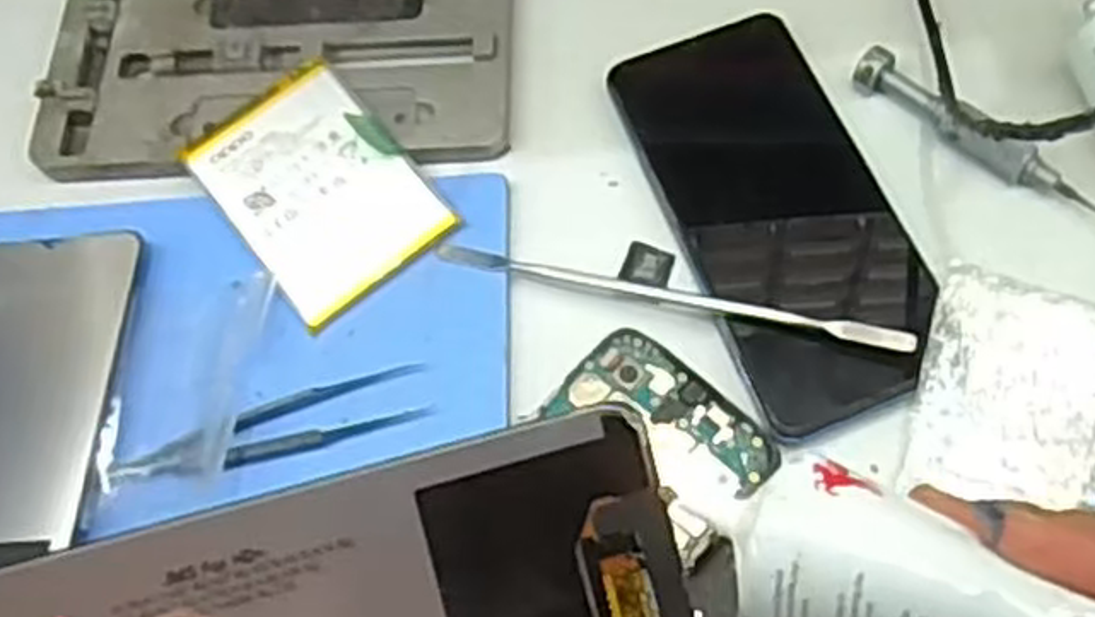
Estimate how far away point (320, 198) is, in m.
0.413
